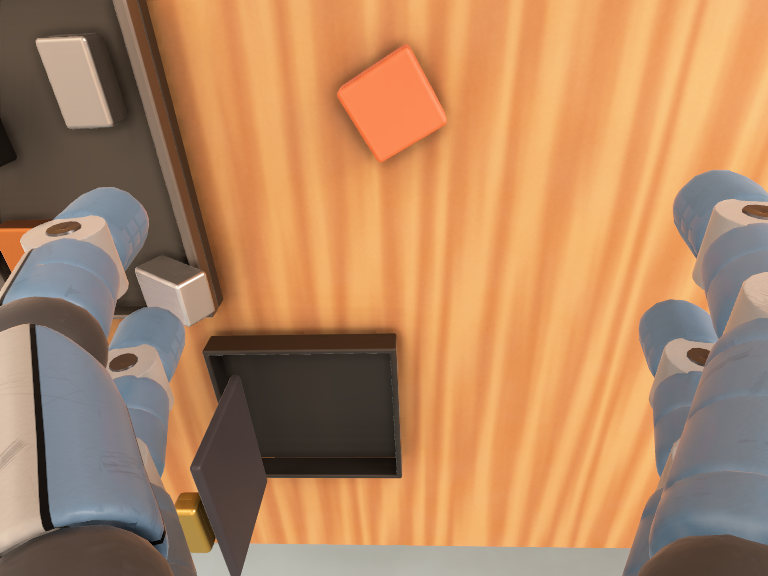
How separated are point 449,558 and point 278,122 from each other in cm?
123.9

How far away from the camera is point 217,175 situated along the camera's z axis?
346 mm

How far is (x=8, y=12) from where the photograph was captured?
28.8 centimetres

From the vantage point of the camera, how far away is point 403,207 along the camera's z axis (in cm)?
35.3

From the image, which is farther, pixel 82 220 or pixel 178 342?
pixel 178 342

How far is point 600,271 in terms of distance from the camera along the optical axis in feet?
1.22

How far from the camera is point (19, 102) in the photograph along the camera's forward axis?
1.031ft

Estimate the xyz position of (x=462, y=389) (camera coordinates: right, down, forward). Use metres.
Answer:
(0.070, 0.090, 0.441)

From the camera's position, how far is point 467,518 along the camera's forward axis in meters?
0.54

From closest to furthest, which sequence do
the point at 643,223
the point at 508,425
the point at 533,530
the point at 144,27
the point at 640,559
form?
the point at 640,559 < the point at 144,27 < the point at 643,223 < the point at 508,425 < the point at 533,530

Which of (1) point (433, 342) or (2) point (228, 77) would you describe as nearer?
(2) point (228, 77)

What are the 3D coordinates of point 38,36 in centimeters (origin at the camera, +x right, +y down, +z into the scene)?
(-20.4, -14.9, 29.4)

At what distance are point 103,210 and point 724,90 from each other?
34.8 centimetres

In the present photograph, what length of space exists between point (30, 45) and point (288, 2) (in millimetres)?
157

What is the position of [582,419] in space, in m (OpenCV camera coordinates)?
(0.181, 0.120, 0.454)

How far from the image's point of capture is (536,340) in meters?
0.41

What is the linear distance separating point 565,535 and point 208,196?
506 millimetres

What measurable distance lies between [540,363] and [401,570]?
3.391 feet

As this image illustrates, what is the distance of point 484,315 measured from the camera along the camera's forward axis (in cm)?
39.9

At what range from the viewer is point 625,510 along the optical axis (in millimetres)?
520

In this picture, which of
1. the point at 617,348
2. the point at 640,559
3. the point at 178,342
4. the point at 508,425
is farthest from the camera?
the point at 508,425

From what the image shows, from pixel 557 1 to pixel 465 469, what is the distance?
406mm

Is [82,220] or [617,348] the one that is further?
[617,348]
